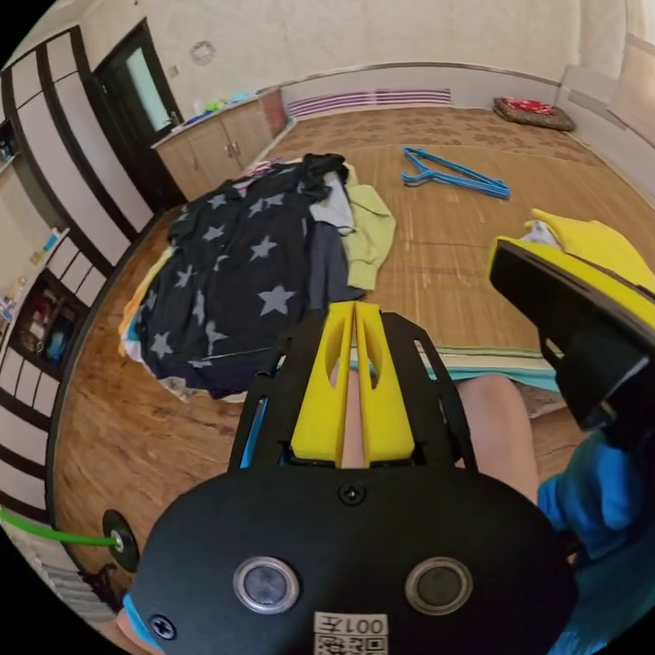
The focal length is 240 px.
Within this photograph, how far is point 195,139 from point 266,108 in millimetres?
686

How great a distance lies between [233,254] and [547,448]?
1.257 m

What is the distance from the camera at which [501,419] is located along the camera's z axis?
0.823 ft

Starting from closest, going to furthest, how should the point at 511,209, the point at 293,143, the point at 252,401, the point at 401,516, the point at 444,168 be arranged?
the point at 401,516 → the point at 252,401 → the point at 511,209 → the point at 444,168 → the point at 293,143

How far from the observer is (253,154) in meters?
1.568

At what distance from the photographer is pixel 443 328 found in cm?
40.3

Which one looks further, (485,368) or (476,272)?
(476,272)

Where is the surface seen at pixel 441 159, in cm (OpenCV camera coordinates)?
(42.2, -64.5, 71.8)

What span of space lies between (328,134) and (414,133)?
54.2cm

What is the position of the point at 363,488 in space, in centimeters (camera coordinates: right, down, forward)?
(0.7, 3.8, 5.0)

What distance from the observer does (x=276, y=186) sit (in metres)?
0.643

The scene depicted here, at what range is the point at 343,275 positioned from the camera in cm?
48.7

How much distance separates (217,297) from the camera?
523 millimetres

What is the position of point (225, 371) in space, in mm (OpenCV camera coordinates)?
(-213, 93, 484)

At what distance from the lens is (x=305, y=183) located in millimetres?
601

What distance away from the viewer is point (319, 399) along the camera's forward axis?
0.258 ft

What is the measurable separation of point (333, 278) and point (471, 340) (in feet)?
0.971

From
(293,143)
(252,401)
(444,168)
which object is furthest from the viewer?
(293,143)

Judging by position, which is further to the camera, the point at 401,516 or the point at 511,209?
the point at 511,209

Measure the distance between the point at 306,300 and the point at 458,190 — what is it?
0.626 m

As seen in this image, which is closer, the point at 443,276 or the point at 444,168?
the point at 443,276

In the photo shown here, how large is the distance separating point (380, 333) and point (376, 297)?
38.1 cm

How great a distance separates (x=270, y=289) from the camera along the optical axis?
0.504 m
